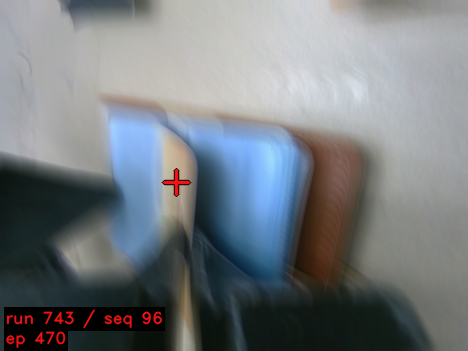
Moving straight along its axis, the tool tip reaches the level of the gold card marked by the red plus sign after 1.9 cm.
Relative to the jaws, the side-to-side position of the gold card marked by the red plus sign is 0.5 cm to the left.
